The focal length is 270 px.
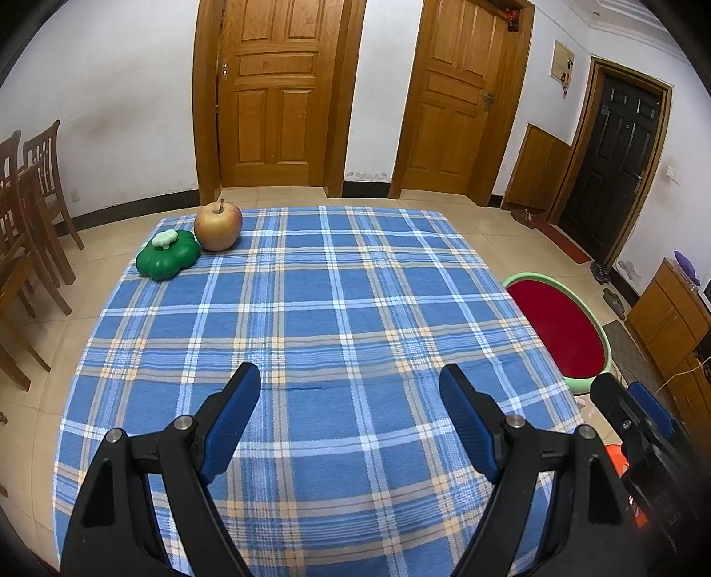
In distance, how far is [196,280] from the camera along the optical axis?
29.8cm

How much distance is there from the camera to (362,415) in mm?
206

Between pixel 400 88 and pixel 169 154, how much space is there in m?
1.536

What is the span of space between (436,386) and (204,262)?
0.316 m

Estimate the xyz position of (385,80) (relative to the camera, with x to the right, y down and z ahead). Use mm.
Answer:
(204, -1331, 1311)

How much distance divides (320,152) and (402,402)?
75.83 inches

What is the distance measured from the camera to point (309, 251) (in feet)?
1.191

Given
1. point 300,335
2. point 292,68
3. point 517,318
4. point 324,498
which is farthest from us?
point 292,68

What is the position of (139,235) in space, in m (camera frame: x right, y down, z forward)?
(-1.343, -0.373, 1.309)

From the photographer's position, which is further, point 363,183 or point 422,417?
point 363,183

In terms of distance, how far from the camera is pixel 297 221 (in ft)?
1.401

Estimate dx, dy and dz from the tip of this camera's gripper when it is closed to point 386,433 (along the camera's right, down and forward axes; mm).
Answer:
(27, 76, 65)

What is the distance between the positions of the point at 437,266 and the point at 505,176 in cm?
229.5

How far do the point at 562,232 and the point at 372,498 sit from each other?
3113mm

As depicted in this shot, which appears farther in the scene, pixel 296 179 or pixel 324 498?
pixel 296 179

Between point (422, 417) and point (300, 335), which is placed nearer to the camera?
point (422, 417)

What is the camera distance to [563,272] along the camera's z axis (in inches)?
62.01

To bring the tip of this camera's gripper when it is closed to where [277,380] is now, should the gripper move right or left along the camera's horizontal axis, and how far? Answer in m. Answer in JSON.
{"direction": "left", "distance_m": 0.064}

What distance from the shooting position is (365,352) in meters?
0.254

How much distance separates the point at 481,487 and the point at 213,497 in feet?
0.670

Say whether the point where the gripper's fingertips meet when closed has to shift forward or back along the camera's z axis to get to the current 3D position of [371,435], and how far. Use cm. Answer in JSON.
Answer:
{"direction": "forward", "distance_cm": 6.3}

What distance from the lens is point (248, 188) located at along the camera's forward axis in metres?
1.830

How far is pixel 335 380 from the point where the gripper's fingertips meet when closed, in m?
0.106

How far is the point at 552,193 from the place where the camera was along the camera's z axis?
2167 mm

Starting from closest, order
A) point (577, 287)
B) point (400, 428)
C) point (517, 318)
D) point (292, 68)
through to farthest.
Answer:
point (400, 428)
point (517, 318)
point (292, 68)
point (577, 287)

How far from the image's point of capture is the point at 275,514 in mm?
137

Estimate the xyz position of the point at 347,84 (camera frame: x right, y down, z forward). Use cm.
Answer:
(-3.0, -127.3, 129.7)
